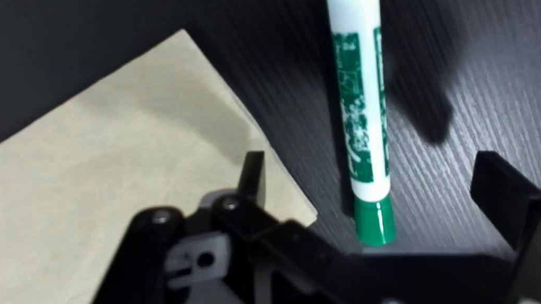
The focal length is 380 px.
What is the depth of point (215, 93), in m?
0.155
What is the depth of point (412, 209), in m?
0.191
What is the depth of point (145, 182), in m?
0.169
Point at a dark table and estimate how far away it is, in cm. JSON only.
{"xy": [512, 58], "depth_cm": 16.2}
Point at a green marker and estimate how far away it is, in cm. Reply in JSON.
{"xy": [361, 107], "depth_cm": 14.8}
